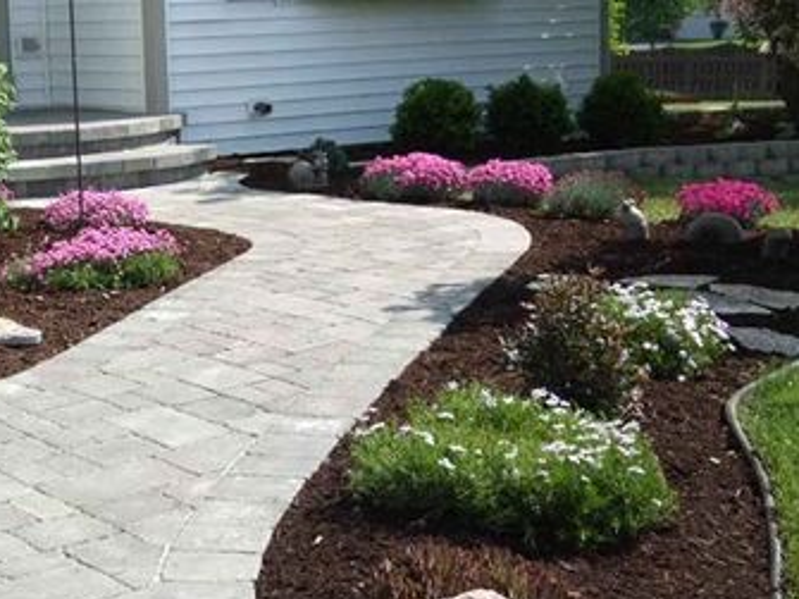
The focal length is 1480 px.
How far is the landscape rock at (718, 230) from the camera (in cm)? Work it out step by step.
Edge pixels: (684, 230), (746, 232)
True size ≈ 38.6 cm
Size in the image = √((746 − 684)² + (232 − 230)²) = 62 px
Distance from the camera = focal length × true size / size in the image = 1480 × 38.6 / 62 = 921.4 cm
